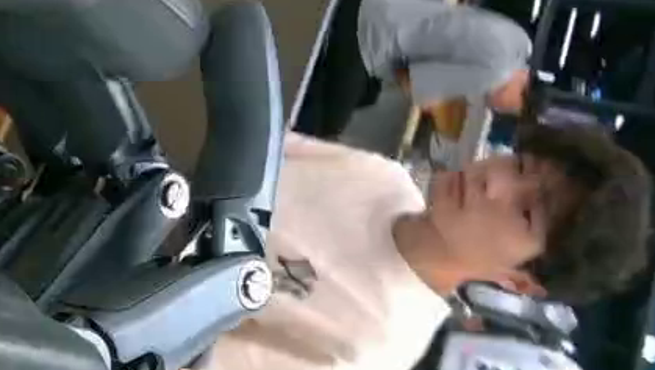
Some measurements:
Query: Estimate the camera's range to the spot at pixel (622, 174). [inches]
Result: The depth is 32.5 inches.
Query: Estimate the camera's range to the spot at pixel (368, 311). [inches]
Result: The depth is 36.0 inches.
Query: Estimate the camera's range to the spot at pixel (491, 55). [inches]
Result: The depth is 90.8 inches.
